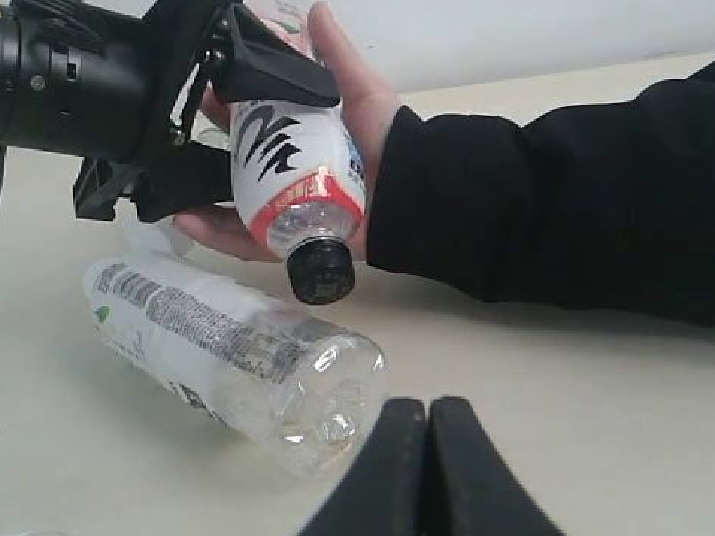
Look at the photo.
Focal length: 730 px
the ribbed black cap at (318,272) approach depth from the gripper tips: 15.7 centimetres
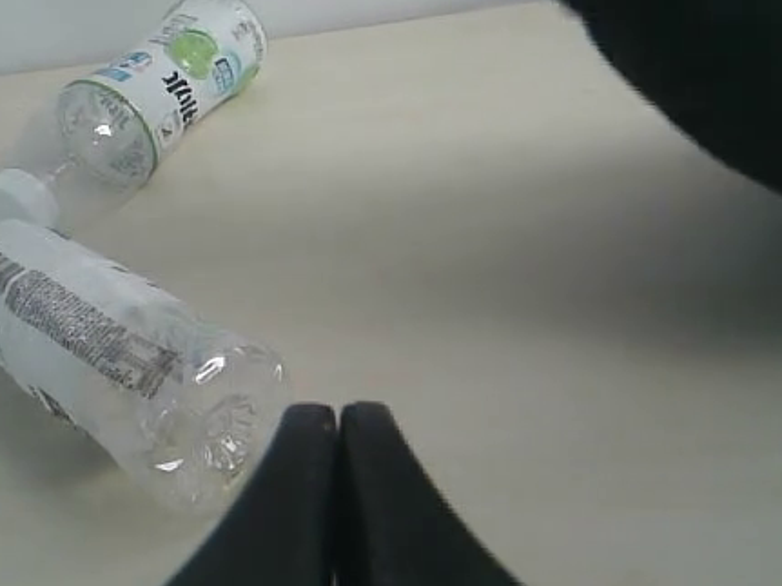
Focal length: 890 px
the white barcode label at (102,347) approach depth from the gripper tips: 18.0 centimetres
